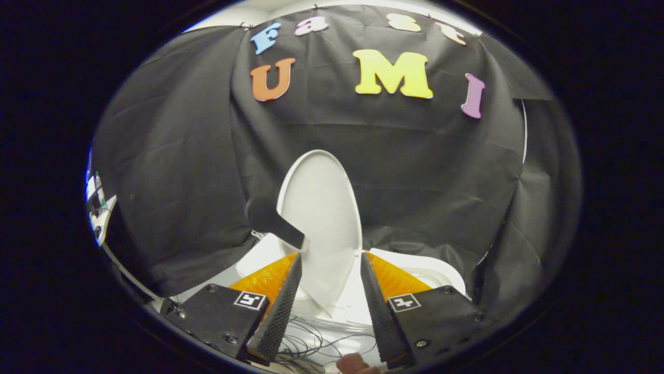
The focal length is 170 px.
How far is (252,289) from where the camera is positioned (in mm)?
79

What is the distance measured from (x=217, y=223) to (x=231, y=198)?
0.240 meters

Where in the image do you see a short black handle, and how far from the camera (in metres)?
(272, 218), 0.183 metres

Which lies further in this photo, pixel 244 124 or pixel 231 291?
pixel 244 124

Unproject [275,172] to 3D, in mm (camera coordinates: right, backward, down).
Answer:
(-436, -1125, -141)

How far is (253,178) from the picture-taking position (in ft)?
3.749

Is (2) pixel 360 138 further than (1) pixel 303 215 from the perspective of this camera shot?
Yes

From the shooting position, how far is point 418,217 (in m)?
0.994

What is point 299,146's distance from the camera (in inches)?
39.46

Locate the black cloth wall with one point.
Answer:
[171, 171]

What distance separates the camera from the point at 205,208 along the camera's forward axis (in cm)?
86.2

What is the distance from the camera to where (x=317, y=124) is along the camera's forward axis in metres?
0.892

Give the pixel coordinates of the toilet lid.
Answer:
[321, 218]

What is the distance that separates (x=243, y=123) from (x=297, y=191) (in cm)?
102.2

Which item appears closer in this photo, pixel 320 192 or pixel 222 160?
pixel 320 192

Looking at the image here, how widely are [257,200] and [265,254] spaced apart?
25.6 centimetres

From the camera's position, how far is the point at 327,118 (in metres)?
0.857

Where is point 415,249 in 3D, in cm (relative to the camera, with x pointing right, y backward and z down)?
(58.7, -107.0, 50.7)

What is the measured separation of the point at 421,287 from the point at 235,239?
1389mm

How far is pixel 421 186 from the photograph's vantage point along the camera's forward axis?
2.925 ft
